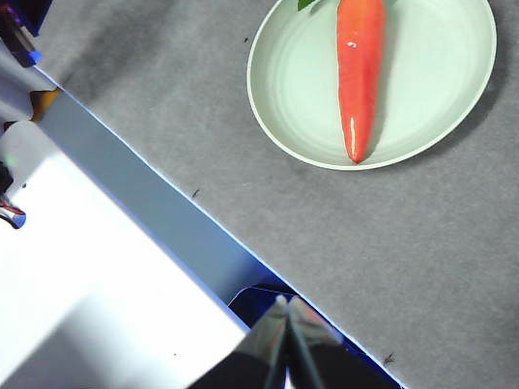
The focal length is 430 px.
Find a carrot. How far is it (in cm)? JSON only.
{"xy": [360, 70], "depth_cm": 34.0}
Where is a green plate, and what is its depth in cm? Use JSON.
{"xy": [435, 74], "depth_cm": 35.2}
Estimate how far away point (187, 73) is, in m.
0.435
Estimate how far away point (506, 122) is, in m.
0.331
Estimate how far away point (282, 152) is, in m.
0.383
